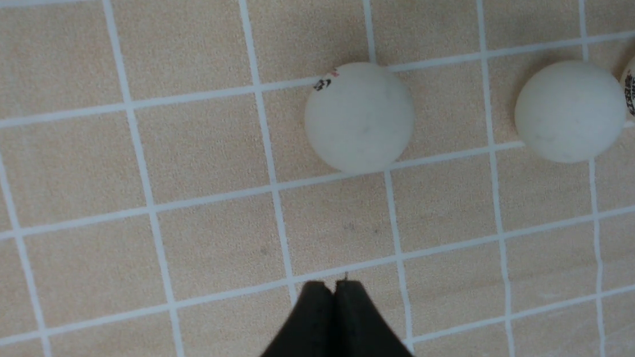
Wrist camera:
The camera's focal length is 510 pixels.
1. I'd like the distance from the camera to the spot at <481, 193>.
Its depth is about 22.2 cm.
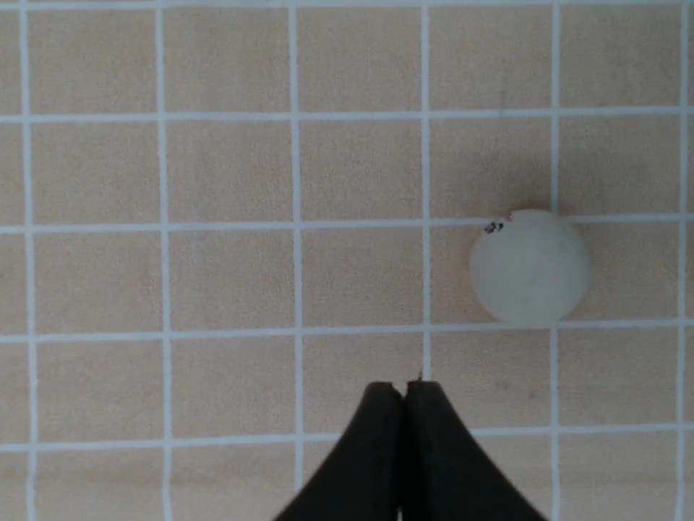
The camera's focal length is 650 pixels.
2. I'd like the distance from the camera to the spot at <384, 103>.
Its depth is about 23.6 cm.
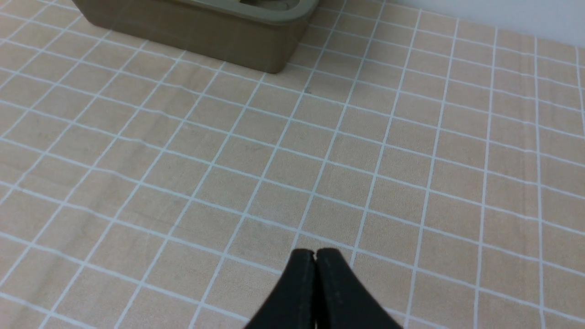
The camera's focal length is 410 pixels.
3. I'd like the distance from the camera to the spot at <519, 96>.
Its depth is about 45.2 cm.
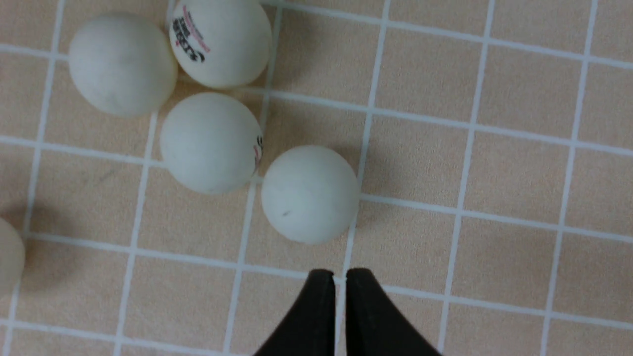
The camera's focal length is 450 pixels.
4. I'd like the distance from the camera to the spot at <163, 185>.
Its depth is about 20.3 cm.
